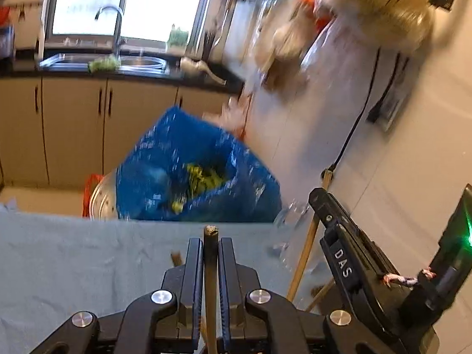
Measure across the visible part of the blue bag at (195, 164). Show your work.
True span ≈ 41.0 cm
Edge pixels: (123, 161), (266, 167)
Span in the image = sqrt((266 - 123)^2 + (167 - 161)^2) = 143 px
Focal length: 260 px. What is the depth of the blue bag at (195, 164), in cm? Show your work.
Distance from the camera = focal length * true span / span in the image = 260 * 41.0 / 143 = 74.5 cm
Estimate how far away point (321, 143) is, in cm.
71.7
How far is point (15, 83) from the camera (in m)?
1.012
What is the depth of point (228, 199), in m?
0.586
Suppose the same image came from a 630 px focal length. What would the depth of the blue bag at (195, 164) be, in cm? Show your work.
Distance from the camera = focal length * true span / span in the image = 630 * 41.0 / 143 = 180.6 cm
